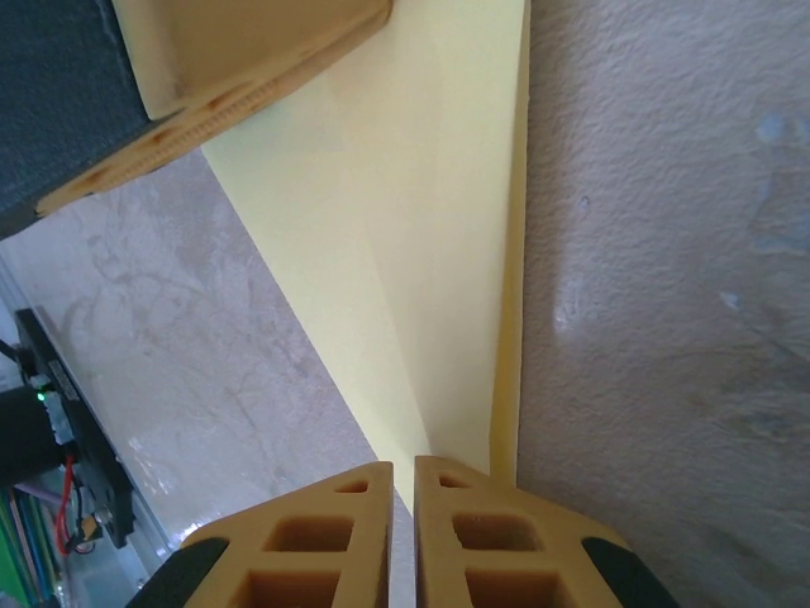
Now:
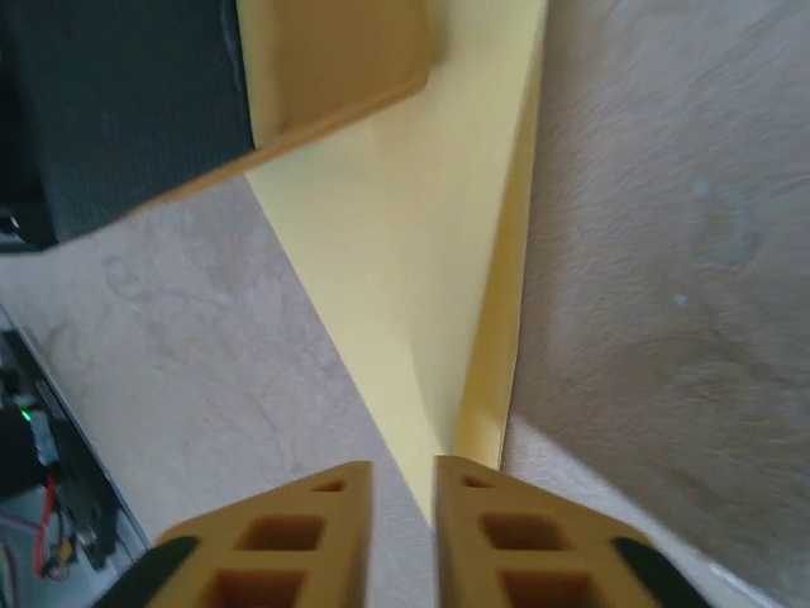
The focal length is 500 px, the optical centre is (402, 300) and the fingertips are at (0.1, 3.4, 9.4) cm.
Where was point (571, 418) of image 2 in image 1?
[576, 448]
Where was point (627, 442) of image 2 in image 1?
[649, 486]
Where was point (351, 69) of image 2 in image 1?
out of view
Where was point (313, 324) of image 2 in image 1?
[282, 315]
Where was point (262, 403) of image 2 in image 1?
[241, 398]
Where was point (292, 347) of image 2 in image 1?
[264, 340]
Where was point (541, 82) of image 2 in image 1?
out of view
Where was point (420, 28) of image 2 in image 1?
out of view
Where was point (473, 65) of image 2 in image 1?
out of view
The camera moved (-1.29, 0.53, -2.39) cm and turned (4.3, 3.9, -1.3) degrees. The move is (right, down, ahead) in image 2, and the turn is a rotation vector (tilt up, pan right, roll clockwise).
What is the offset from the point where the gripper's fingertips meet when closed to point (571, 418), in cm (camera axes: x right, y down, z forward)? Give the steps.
Match in image 1: (576, 448)
Lens distortion: small
Without the rotation = (576, 448) rotated by (-4.3, -3.9, 1.3) degrees = (539, 490)
Shift in y = 490 − 418 = 72 px
Pixels from centre = 490 − 300 = 190 px
Depth = (focal length × move down − pixels from centre × move ahead) / shift = (500 × 0.53 − 190 × (-2.39)) / 72 = (265 − (-454.1)) / 72 = 719.1 / 72 = 10.0 cm
Right of the camera = (x − centre x) × depth / focal length = (571 − 402) × 10.0 / 500 = 3.4 cm
Down from the camera = (y − centre y) × depth / focal length = (418 − 300) × 10.0 / 500 = 2.4 cm
Offset = (right, down, depth) − fingertips = (3.4, 2.4, 10.0) − (0.1, 3.4, 9.4) = (3.3, -1.0, 0.6) cm
Between the fingers? maybe
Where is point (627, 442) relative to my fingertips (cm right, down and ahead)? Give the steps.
Match in image 1: (649, 486)
Lens distortion: small
Without the rotation = (649, 486) rotated by (-4.3, -3.9, 1.3) degrees = (610, 529)
Shift in y = 529 − 442 = 87 px
Pixels from centre = 529 − 300 = 229 px
Depth = (focal length × move down − pixels from centre × move ahead) / shift = (500 × 0.53 − 229 × (-2.39)) / 87 = (265 − (-547.31)) / 87 = 812.31 / 87 = 9.3 cm
Right of the camera = (x − centre x) × depth / focal length = (627 − 402) × 9.3 / 500 = 4.2 cm
Down from the camera = (y − centre y) × depth / focal length = (442 − 300) × 9.3 / 500 = 2.6 cm
Offset = (right, down, depth) − fingertips = (4.2, 2.6, 9.3) − (0.1, 3.4, 9.4) = (4.1, -0.8, -0.1) cm
Between the fingers? maybe
